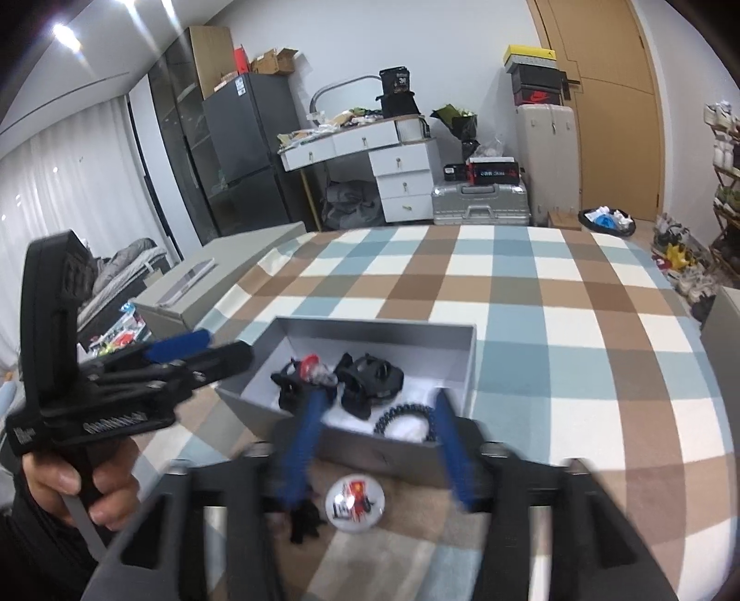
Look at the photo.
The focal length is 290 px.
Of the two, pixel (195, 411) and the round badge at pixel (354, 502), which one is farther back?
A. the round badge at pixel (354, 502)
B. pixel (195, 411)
B.

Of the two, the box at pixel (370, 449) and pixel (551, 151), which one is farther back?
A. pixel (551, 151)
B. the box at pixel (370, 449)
A.

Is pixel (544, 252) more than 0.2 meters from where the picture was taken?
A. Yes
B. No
A.

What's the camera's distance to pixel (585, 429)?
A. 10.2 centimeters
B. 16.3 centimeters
B.

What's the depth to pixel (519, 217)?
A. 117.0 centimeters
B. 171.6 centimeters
A.

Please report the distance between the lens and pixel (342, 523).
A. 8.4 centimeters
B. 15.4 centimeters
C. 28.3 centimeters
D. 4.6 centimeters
B.

